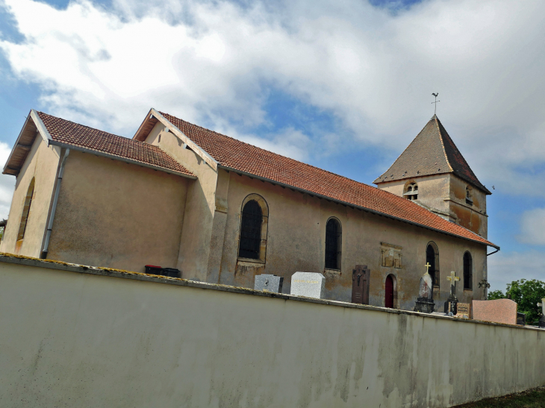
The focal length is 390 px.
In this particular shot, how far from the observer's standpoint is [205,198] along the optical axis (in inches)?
478

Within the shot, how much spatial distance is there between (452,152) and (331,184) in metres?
15.1

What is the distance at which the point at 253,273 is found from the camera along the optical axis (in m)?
12.3

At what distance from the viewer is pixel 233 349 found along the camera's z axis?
15.8ft

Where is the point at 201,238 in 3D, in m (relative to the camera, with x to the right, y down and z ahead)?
(-2.13, 1.03, 11.79)

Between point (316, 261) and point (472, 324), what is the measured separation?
6020 mm

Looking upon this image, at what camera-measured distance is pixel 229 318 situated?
4.85 meters

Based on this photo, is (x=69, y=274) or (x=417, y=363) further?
(x=417, y=363)

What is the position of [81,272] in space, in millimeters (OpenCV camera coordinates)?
(-1876, 673, 3863)

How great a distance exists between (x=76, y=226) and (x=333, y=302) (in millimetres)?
7882

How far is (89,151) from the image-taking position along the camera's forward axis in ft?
35.3

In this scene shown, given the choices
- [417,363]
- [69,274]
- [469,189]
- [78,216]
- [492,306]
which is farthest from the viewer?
[469,189]

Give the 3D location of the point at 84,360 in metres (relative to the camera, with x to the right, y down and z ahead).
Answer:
(-1.81, 1.51, 3.79)

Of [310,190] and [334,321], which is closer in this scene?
[334,321]

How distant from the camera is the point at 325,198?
14.0m

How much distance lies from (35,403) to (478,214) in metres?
29.0

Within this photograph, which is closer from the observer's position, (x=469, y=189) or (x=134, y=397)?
(x=134, y=397)

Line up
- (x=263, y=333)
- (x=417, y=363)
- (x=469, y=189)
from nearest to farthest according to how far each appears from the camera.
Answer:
(x=263, y=333), (x=417, y=363), (x=469, y=189)

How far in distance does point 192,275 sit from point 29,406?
8.17 meters

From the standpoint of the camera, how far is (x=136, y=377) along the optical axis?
4066mm

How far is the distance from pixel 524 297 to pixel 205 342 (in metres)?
39.0

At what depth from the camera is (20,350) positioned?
349 cm

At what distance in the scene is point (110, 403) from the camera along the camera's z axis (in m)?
3.89
